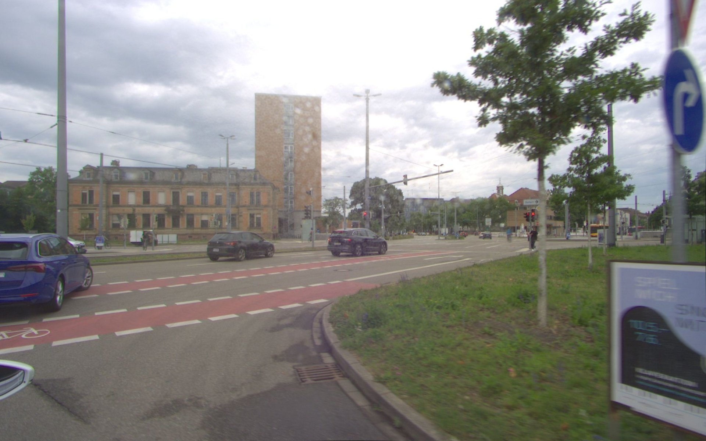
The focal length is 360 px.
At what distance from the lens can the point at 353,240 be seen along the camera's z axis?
20.7 metres

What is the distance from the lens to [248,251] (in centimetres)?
1794

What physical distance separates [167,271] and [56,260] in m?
6.42

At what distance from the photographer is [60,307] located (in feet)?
23.2

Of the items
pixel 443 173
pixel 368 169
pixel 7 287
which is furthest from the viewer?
pixel 368 169

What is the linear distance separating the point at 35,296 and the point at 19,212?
80695mm

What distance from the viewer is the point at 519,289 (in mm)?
8571

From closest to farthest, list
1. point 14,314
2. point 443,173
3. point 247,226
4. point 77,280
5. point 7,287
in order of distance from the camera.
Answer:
1. point 7,287
2. point 14,314
3. point 77,280
4. point 443,173
5. point 247,226

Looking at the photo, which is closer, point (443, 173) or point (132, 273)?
point (132, 273)

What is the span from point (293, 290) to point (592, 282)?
8433 millimetres

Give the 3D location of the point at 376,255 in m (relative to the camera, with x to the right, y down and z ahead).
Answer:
(1.41, 1.69, 22.34)

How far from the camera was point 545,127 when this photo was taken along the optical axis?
5148mm

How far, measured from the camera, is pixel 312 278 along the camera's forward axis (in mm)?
11573

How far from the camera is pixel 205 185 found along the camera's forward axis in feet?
229

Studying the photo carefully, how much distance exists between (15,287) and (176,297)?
9.35 feet

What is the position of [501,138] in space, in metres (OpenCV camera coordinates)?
(2.59, -1.49, 6.32)

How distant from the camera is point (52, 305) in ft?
21.9

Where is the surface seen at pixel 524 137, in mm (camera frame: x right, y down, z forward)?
(2658, -1346, 5625)

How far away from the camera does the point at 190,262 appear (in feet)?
53.5

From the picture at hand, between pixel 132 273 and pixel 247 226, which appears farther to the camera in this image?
pixel 247 226

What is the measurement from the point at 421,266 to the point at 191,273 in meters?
9.00

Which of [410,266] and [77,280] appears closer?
[77,280]

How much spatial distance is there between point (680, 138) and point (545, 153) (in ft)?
10.7
